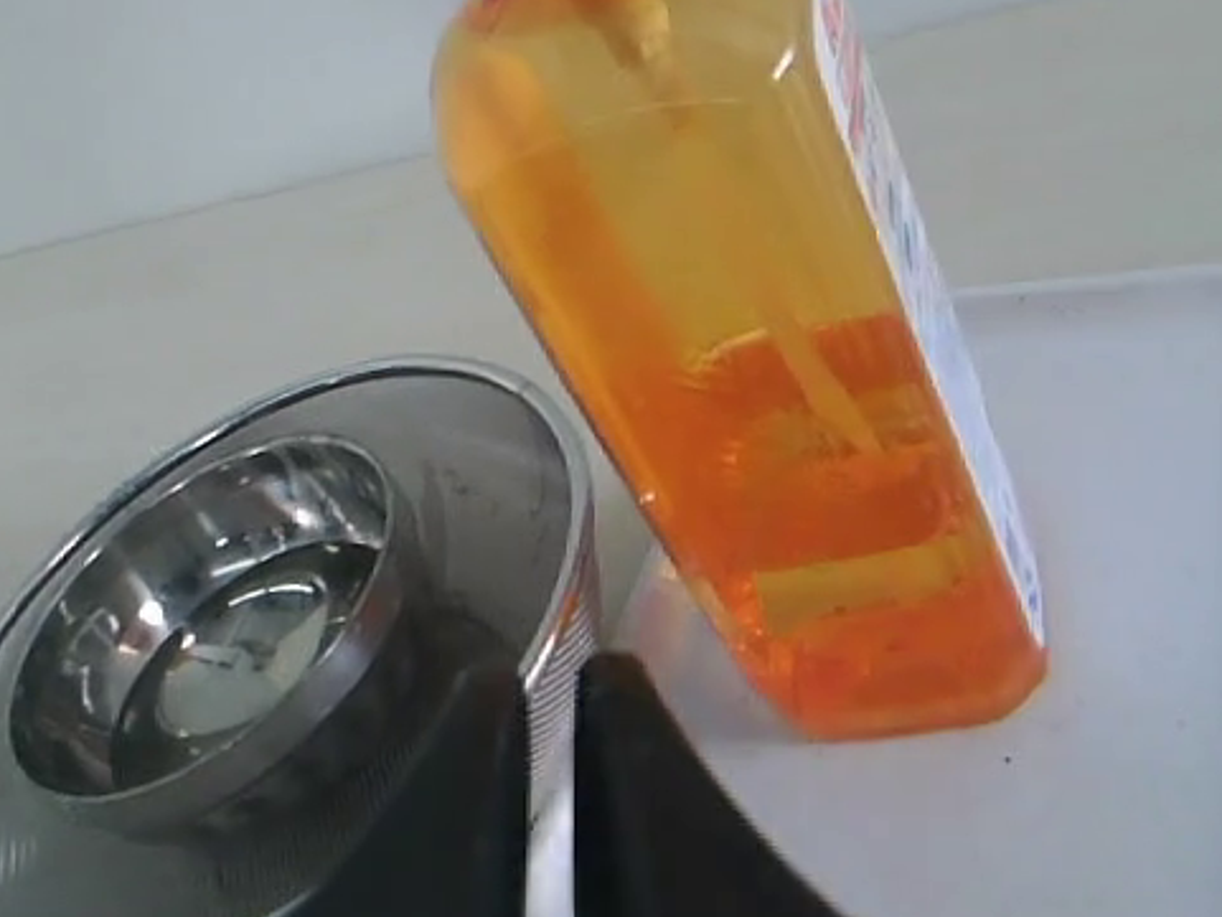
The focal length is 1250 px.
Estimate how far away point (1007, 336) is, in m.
0.432
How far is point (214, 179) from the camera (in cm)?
88.0
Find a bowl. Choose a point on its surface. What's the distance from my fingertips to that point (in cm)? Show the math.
Where the fingertips would meet: at (546, 745), depth ≈ 12.0 cm
Bowl: at (217, 666), depth ≈ 41.1 cm
Forward = object depth - fingertip depth = 41.1 - 12.0 = 29.1 cm
Right of the fingertips ≈ -10.9 cm
Down from the fingertips ≈ 5.1 cm
Total distance = sqrt(forward^2 + right^2 + down^2) = sqrt(29.1^2 + (-10.9)^2 + 5.1^2) = 31.5 cm
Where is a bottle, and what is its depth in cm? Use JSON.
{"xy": [669, 153], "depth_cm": 21.6}
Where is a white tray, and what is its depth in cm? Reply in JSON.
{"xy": [1121, 870], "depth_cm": 28.3}
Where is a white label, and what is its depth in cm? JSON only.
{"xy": [854, 102], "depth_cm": 24.6}
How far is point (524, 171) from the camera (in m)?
0.221
